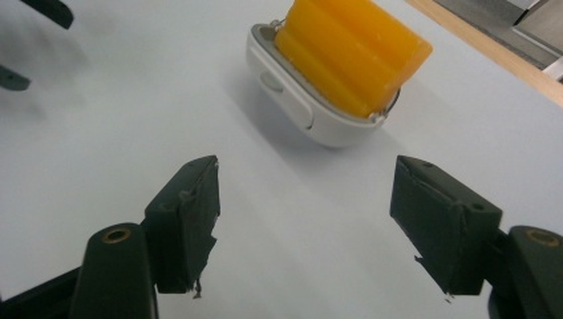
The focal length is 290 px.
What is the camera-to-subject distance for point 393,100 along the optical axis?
0.725ft

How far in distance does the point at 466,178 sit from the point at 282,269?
167 mm

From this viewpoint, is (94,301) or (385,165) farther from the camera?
(385,165)

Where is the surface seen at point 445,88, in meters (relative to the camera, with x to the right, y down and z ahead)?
(0.161, -0.069, 0.280)

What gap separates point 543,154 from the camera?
0.25 m

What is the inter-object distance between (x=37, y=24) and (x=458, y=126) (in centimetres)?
43.8

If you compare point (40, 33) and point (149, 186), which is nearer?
point (149, 186)

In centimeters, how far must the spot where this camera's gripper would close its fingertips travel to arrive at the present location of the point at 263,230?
11.1

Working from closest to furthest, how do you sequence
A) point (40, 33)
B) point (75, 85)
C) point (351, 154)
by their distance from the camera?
point (351, 154), point (75, 85), point (40, 33)

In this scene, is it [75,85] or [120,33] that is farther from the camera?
[120,33]

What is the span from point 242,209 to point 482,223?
0.17 meters

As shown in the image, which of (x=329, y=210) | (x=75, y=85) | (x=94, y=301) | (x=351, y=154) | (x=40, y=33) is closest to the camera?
(x=94, y=301)

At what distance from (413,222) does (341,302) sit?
0.419ft

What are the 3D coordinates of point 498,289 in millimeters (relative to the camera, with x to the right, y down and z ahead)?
(50, 30, 65)

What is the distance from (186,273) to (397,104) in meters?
0.25

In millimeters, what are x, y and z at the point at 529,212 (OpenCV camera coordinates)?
(193, 41, 223)

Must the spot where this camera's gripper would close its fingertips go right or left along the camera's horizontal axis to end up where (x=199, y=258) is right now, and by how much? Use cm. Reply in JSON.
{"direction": "left", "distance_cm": 3.1}

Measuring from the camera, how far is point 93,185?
22.5 cm

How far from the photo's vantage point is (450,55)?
11.88 inches

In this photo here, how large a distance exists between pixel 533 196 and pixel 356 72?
177mm

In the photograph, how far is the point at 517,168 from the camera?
24.1 centimetres

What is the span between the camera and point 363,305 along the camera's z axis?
0.623ft

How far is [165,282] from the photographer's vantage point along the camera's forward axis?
2.84 inches

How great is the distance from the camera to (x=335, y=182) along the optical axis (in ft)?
0.76

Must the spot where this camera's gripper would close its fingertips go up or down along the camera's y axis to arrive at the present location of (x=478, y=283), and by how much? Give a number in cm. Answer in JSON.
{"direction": "down", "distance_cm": 2.5}

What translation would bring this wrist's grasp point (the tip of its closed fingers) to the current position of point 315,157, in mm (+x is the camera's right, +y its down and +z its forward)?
(20, -8, 128)

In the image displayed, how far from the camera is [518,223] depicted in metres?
0.22
